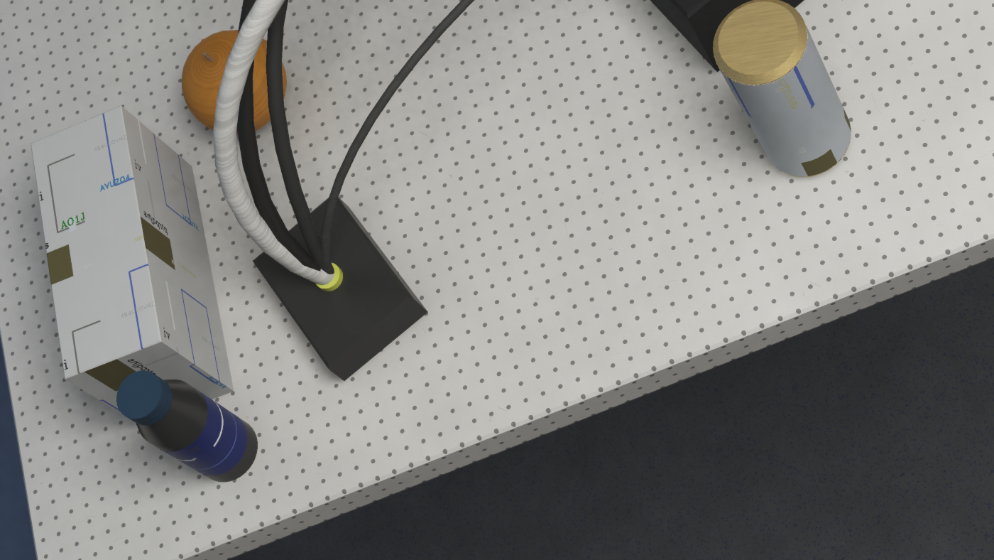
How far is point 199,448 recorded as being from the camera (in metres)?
1.239

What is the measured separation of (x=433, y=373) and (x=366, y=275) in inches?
2.96

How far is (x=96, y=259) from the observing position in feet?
4.159

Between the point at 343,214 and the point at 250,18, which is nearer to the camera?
the point at 250,18

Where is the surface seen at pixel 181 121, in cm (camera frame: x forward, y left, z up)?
(140.8, 21.8, 11.0)

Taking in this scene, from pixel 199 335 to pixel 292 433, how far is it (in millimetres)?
86

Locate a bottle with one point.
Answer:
(188, 426)

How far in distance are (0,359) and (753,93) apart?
1239 millimetres

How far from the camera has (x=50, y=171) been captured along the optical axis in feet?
4.284

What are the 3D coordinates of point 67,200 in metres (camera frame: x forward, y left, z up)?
(1.292, 0.272, 0.051)

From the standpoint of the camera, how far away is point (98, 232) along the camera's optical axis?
1275 millimetres

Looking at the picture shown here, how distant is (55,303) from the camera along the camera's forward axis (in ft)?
4.154

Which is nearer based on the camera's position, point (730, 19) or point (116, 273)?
point (730, 19)

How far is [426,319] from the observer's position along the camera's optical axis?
128.4 cm

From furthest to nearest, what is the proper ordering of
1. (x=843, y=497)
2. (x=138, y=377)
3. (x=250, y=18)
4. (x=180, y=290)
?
(x=843, y=497), (x=180, y=290), (x=138, y=377), (x=250, y=18)

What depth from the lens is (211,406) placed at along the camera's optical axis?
48.92 inches

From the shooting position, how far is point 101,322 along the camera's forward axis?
1249 millimetres

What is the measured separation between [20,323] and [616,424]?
823 millimetres
